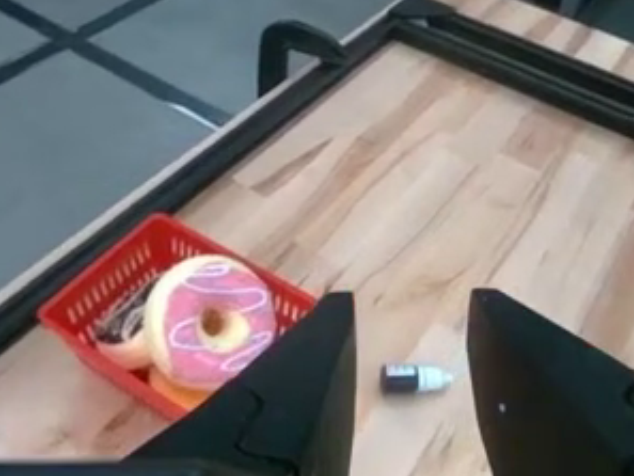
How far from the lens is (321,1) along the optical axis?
2.55 metres

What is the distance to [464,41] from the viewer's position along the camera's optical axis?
779 mm

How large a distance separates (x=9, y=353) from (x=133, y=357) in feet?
0.38

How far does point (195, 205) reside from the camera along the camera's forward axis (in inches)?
23.50

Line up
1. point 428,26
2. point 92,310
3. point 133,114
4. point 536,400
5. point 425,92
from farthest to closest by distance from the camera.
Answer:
point 133,114, point 428,26, point 425,92, point 92,310, point 536,400

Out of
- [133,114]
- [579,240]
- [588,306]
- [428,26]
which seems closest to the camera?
[588,306]

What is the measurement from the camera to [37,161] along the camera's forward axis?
186.3 cm

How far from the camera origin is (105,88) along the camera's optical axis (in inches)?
82.72

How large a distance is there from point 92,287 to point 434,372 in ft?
0.78

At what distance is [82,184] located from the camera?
180.7 centimetres

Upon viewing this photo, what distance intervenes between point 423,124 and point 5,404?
44.2 centimetres

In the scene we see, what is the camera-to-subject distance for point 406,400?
1.574ft

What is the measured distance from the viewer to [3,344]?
491 mm

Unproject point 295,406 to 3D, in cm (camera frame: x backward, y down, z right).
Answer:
(-6.9, 1.6, -0.2)

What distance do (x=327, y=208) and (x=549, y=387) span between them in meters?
0.53

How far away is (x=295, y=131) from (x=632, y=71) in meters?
0.41

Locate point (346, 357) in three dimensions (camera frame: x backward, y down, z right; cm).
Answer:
(-8.6, 1.5, 0.4)

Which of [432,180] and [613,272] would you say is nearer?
[613,272]

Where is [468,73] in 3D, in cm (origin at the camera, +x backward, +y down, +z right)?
(-75.9, -18.5, 17.1)

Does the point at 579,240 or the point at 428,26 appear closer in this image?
the point at 579,240

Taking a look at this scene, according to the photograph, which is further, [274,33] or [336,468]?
[274,33]

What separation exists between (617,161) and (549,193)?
9.8cm

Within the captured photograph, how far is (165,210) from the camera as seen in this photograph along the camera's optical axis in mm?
578
